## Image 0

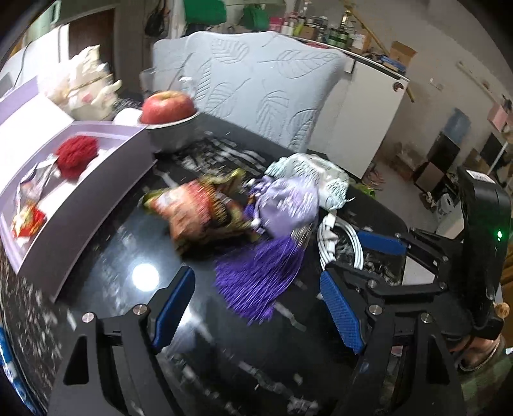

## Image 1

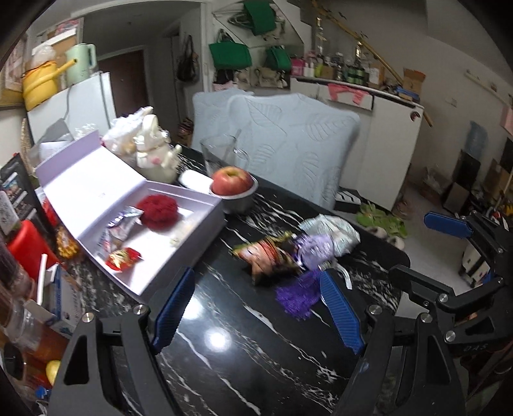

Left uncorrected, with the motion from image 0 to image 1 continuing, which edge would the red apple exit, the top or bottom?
Bottom
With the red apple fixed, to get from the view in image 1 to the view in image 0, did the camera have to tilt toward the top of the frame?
No
